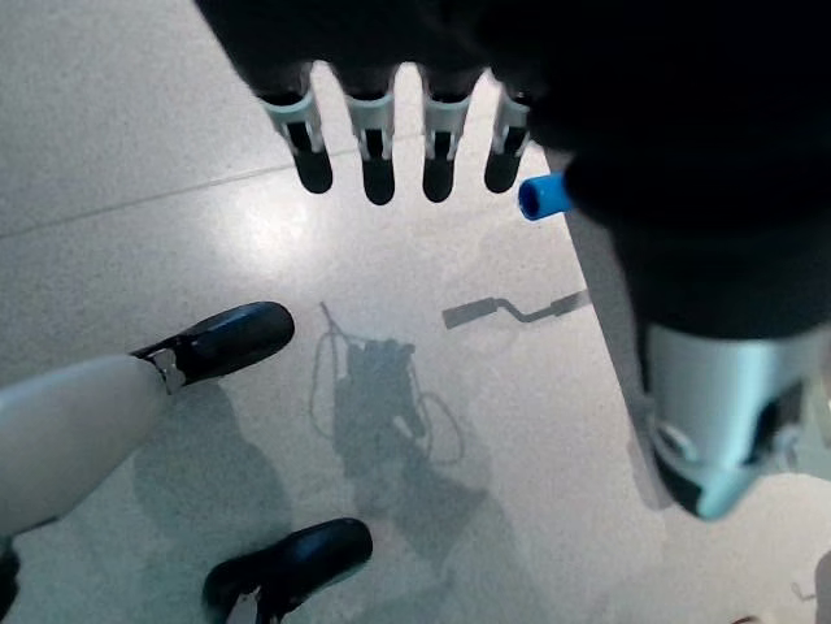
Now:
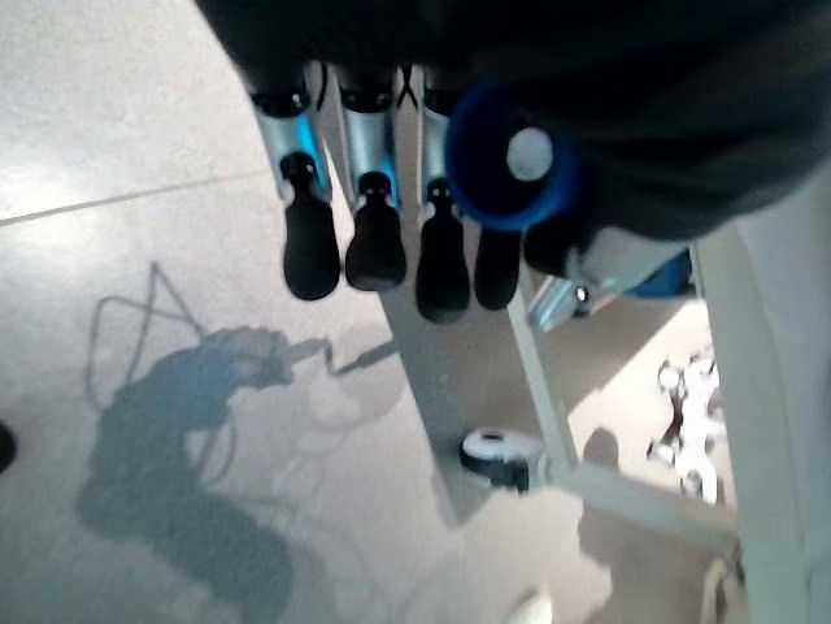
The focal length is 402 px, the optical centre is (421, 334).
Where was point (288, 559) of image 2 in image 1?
[480, 486]
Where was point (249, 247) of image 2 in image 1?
[458, 191]
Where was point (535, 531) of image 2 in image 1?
[759, 541]
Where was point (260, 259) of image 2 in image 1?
[466, 201]
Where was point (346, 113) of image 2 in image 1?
moved
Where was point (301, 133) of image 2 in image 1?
moved
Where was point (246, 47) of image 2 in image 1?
on the gripper
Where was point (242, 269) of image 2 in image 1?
[451, 210]
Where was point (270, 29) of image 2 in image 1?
on the gripper
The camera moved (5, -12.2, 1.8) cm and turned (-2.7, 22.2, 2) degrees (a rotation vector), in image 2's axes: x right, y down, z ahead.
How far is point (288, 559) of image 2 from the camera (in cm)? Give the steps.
In image 1: (480, 486)
Lens distortion: small
Corrected for the turn = (480, 486) rotated by (2.7, -22.2, -2) degrees = (327, 467)
Shift in y = 467 - 559 = -92 px
Pixels from centre = 467 - 334 = 133 px
Depth = (focal length * move down - pixels from centre * move ahead) / shift = (402 * (-12.2) - 133 * 1.8) / (-92) = (-4904.4 - 239.4) / (-92) = -5143.8 / (-92) = 55.9 cm
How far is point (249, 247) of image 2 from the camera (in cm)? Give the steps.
In image 1: (458, 191)
Lens distortion: small
Corrected for the turn = (458, 191) rotated by (2.7, -22.2, -2) degrees = (292, 164)
Shift in y = 164 - 247 = -83 px
Pixels from centre = 164 - 334 = -170 px
Depth = (focal length * move down - pixels from centre * move ahead) / shift = (402 * (-12.2) - (-170) * 1.8) / (-83) = (-4904.4 - (-306)) / (-83) = -4598.4 / (-83) = 55.4 cm
